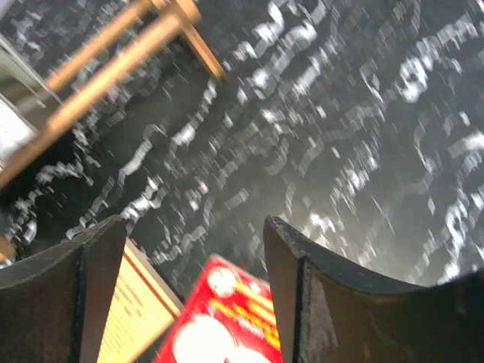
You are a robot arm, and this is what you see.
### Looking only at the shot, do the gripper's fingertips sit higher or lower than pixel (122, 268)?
higher

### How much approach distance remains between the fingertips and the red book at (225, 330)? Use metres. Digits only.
0.005

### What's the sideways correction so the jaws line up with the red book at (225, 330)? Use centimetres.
right by 2.3

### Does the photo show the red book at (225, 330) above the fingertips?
no

